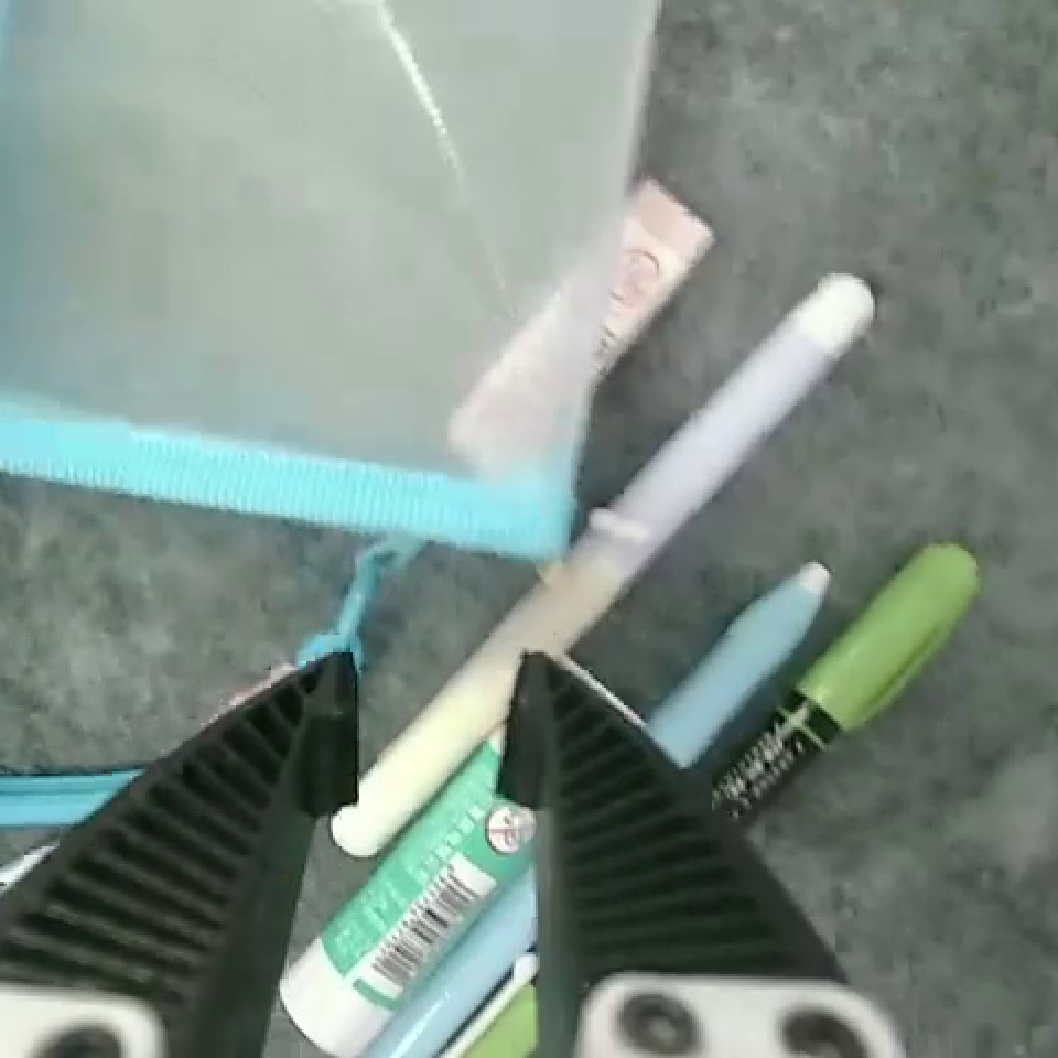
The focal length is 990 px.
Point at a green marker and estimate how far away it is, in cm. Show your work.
Pixel: (909, 622)
Opposite edges: (820, 660), (877, 712)
Size in the image = √((877 − 820)² + (712 − 660)²) = 77 px
Actual size ≈ 1.5 cm
Depth = focal length × actual size / size in the image = 990 × 1.5 / 77 = 19.3 cm
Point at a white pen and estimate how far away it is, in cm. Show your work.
Pixel: (620, 541)
Opposite edges: (338, 844), (862, 283)
Size in the image = √((862 − 338)² + (844 − 283)²) = 768 px
Actual size ≈ 14.2 cm
Depth = focal length × actual size / size in the image = 990 × 14.2 / 768 = 18.3 cm
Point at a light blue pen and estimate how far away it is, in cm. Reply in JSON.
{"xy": [768, 633], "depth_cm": 18.9}
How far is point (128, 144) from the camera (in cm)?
18.3
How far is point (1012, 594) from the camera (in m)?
0.195
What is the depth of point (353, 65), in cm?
18.4
